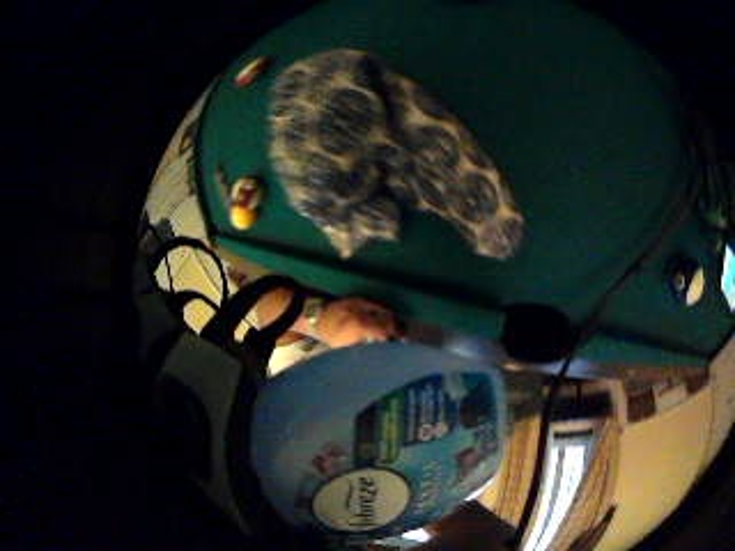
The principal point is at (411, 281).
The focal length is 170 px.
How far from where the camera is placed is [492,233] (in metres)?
0.128

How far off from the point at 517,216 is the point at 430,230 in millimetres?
94

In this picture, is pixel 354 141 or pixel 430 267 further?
pixel 430 267

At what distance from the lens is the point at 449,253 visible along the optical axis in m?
0.197

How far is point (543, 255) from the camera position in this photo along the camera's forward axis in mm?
152

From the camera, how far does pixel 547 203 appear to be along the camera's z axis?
11.6 cm

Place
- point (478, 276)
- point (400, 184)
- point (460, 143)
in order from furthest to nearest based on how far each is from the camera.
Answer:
point (478, 276)
point (400, 184)
point (460, 143)

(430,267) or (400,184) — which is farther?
(430,267)

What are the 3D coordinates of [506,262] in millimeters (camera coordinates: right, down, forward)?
(104, -21, 175)

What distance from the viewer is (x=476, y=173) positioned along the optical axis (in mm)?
97

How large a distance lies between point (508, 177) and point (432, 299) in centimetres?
15.9

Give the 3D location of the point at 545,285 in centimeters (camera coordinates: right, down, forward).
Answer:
(15.8, 0.5, 17.3)

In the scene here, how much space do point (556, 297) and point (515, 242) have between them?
0.120 m

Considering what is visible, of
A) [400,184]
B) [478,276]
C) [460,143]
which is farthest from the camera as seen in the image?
[478,276]

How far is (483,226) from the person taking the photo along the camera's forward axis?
0.127 metres

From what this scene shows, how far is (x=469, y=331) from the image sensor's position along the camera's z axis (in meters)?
0.233

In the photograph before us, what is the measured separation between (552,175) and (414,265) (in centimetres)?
18.2

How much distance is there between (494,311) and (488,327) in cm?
3.0

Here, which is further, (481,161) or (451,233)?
(451,233)

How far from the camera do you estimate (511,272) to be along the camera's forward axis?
0.181m

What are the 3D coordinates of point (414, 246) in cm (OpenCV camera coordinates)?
(0.4, -4.2, 20.8)

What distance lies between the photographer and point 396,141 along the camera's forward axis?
0.301 feet
